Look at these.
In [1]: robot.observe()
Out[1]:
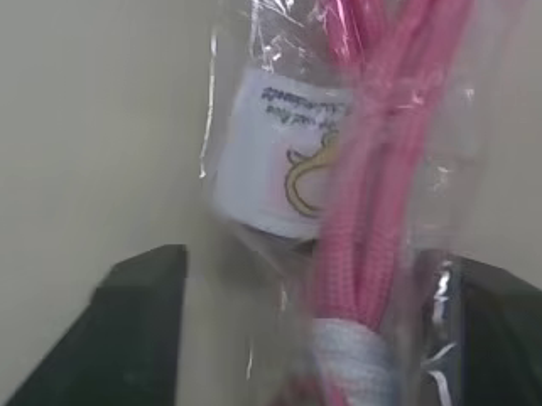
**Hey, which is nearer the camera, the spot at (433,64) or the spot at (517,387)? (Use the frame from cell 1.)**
It looks like the spot at (517,387) is nearer.

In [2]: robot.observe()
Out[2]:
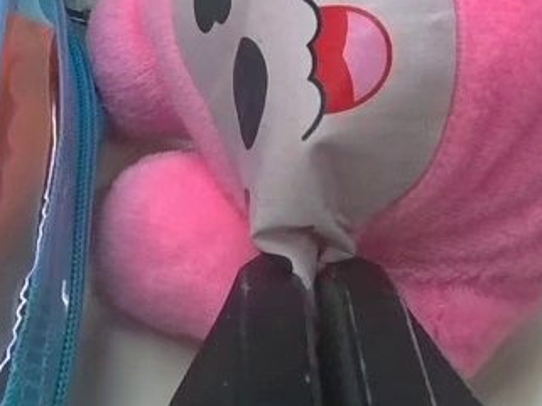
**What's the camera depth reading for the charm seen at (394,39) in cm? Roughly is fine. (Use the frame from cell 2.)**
The depth is 8 cm.

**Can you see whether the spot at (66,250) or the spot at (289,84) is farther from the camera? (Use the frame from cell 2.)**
The spot at (66,250) is the farther one.

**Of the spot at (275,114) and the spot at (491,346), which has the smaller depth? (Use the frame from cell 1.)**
That would be the spot at (491,346).

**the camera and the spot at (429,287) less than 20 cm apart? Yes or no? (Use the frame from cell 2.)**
Yes

